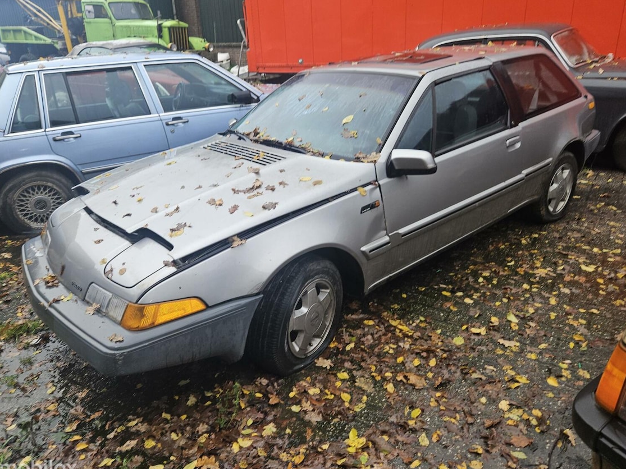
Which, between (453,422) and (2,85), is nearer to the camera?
(453,422)

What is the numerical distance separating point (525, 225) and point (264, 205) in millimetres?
3285

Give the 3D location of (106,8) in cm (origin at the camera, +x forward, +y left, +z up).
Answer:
(1656, 743, 817)

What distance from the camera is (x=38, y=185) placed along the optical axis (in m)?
5.01

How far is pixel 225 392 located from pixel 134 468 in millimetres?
639

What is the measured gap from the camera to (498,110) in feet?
12.7

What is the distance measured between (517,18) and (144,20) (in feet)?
46.8

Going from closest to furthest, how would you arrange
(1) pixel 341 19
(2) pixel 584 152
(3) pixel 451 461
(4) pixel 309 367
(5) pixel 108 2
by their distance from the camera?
(3) pixel 451 461 < (4) pixel 309 367 < (2) pixel 584 152 < (1) pixel 341 19 < (5) pixel 108 2

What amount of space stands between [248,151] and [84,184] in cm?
129

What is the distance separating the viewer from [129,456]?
251cm

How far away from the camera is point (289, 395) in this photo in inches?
113

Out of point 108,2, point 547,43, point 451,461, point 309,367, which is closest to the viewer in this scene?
point 451,461

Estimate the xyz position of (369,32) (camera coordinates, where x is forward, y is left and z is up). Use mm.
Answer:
(8767, -1070, 3852)

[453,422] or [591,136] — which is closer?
[453,422]

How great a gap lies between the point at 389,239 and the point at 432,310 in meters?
0.78

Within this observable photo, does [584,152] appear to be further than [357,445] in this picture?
Yes

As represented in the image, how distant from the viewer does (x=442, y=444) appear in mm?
2514

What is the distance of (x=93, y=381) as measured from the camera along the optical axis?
3.07 metres

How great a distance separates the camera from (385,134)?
3195 mm

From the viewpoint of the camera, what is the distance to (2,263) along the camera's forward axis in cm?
462

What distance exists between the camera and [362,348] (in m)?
3.26

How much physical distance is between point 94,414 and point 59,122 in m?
3.45

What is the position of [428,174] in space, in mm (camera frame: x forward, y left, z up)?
(3280, -812, 423)
